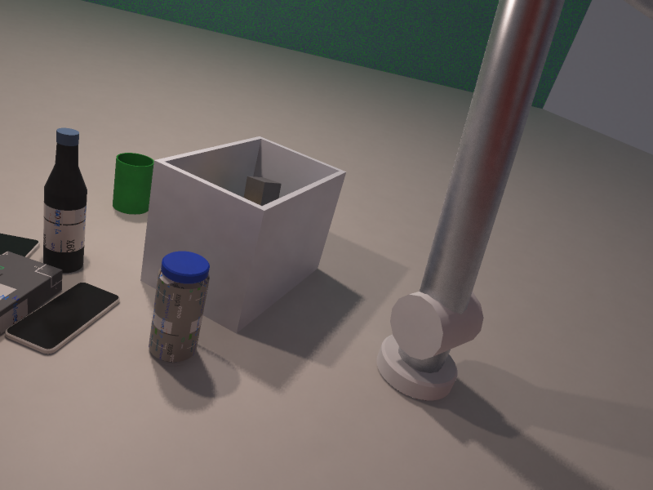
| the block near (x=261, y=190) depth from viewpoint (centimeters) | 87.4 |
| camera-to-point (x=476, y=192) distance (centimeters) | 66.9 |
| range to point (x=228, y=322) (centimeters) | 79.7 |
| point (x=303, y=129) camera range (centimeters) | 203.9 |
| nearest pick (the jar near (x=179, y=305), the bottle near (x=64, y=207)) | jar |
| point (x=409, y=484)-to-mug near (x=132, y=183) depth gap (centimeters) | 38.7 |
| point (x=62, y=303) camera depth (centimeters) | 74.1 |
